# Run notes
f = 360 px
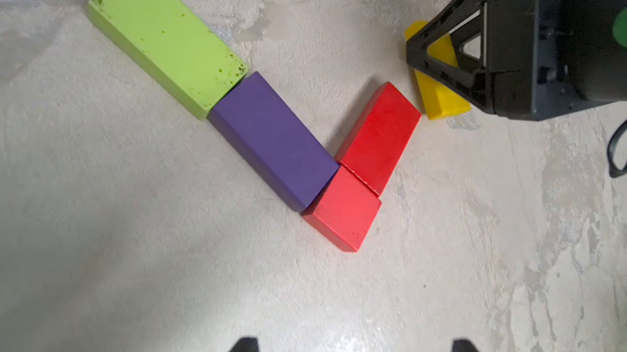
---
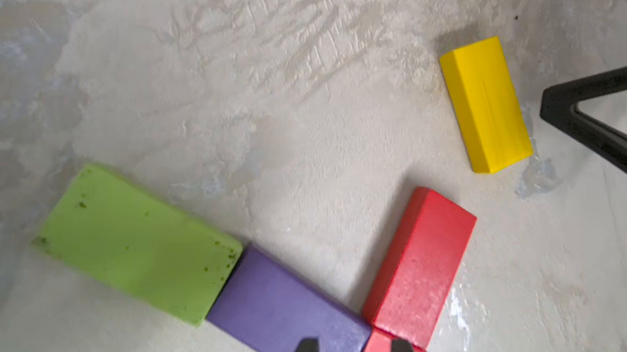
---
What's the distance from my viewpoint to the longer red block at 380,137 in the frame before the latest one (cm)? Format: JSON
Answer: {"estimate_cm": 20.7}
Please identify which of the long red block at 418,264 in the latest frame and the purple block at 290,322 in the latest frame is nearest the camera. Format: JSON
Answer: {"estimate": "purple block"}
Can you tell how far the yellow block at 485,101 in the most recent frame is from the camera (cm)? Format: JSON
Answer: {"estimate_cm": 18.6}
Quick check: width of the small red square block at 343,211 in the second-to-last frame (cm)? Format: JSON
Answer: {"estimate_cm": 3.0}
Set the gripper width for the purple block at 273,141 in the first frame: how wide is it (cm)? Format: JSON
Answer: {"estimate_cm": 3.1}
